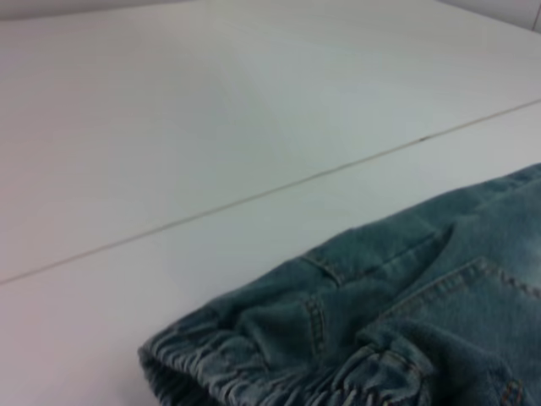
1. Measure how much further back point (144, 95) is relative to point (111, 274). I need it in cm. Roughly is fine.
24
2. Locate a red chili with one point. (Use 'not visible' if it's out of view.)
not visible
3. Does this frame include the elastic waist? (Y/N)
Y.
